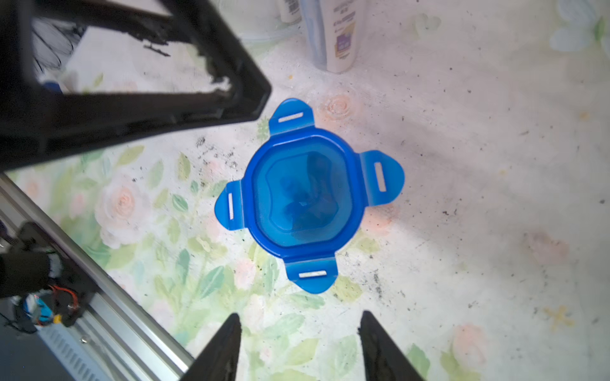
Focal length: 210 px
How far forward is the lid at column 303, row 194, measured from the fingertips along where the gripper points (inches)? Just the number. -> 2.5
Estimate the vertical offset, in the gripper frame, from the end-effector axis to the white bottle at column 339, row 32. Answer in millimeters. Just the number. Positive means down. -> -140
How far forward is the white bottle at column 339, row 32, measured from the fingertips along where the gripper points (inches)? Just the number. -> 9.9
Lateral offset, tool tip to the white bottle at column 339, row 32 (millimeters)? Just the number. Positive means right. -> +46
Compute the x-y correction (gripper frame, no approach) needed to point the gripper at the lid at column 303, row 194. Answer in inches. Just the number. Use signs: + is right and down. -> [+0.1, -1.1]
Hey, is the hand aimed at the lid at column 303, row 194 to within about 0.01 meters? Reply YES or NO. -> NO
